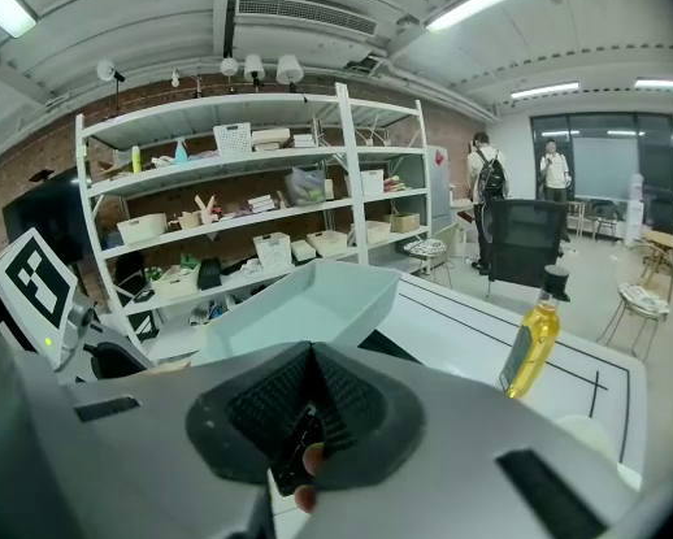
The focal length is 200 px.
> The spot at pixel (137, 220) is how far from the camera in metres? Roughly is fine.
0.8
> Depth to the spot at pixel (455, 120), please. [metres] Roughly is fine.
3.1
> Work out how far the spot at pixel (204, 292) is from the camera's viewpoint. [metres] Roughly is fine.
1.2
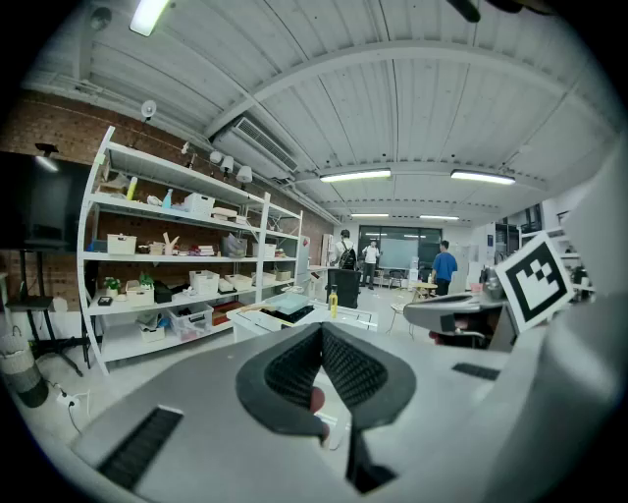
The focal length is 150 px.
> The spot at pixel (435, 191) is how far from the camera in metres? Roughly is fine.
3.0
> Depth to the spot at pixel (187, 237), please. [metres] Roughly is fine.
1.7
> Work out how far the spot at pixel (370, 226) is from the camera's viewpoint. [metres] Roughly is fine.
6.3
